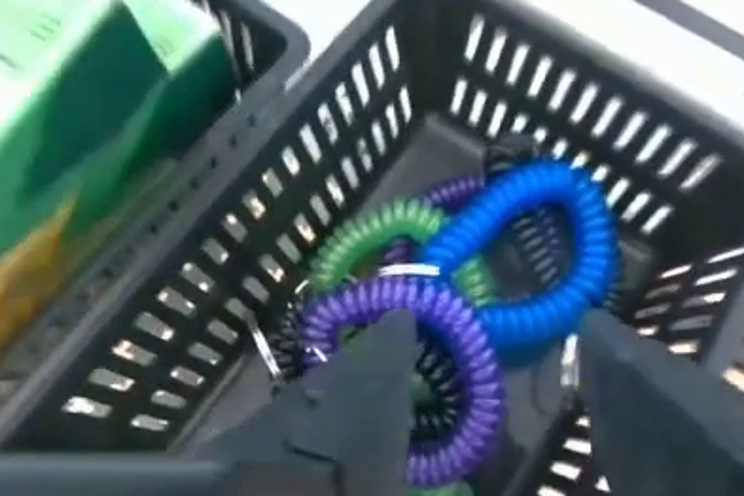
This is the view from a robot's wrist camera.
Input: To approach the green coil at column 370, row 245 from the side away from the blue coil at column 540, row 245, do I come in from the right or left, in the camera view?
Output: left
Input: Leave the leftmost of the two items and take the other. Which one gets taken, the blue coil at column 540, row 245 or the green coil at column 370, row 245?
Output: the blue coil
